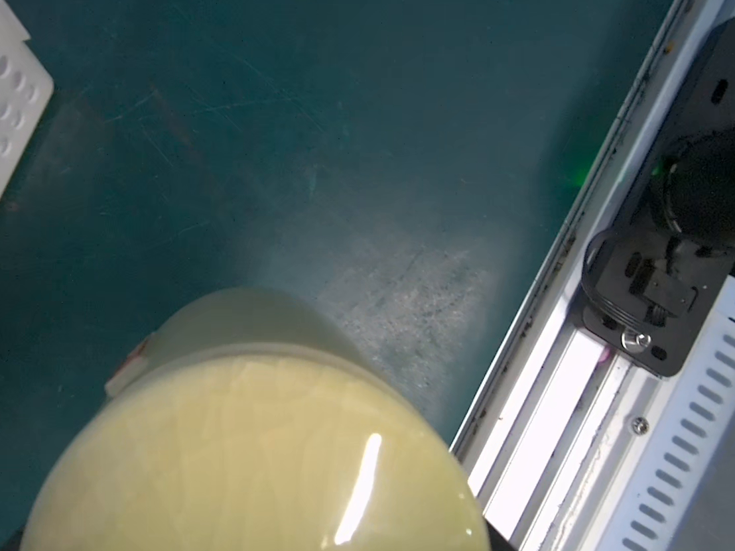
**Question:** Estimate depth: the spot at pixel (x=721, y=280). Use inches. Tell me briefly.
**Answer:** About 12.7 in.

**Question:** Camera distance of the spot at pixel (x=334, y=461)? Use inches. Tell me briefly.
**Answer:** About 2.6 in.

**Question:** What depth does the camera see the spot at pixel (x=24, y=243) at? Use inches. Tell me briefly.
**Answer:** Estimated at 8.4 in.

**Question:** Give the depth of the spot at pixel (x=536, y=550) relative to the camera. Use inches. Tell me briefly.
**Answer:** I'd say 12.0 in.

